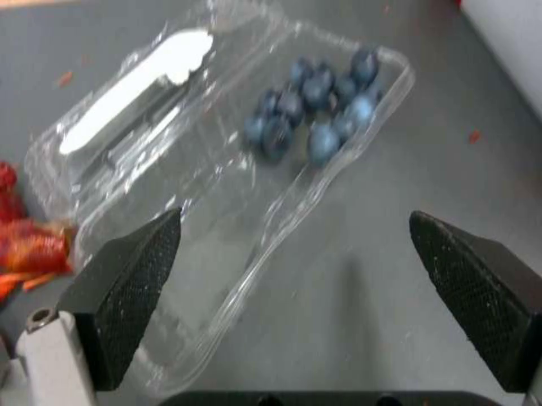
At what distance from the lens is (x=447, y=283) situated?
0.316ft

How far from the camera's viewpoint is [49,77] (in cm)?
25.9

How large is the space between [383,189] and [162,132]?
0.559 feet

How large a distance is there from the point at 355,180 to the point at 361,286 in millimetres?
58

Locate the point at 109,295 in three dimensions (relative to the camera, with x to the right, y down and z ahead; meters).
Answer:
(-0.044, 0.018, 0.072)

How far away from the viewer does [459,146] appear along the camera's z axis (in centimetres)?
19.5

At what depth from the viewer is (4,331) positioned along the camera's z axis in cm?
14.5

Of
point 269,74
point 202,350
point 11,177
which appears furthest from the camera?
point 269,74

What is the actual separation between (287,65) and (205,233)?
0.468ft

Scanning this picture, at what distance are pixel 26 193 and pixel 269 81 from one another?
0.197m

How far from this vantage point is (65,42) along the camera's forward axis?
0.286 meters

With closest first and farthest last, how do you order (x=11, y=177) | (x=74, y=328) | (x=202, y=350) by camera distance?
1. (x=74, y=328)
2. (x=202, y=350)
3. (x=11, y=177)

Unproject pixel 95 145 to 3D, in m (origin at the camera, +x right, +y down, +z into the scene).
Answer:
(-0.143, -0.036, 0.215)

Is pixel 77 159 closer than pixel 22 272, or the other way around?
pixel 22 272

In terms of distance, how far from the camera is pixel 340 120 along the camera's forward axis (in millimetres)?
187

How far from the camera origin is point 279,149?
7.66 inches

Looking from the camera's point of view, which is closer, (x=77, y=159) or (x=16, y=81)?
(x=77, y=159)

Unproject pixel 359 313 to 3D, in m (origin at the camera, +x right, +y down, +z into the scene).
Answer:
(0.047, 0.045, 0.148)

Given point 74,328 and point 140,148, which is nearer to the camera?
point 74,328

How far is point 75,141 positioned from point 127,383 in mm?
160

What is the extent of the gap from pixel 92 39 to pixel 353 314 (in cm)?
32.7

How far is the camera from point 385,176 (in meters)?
0.187

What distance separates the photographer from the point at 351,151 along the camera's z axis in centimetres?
19.8
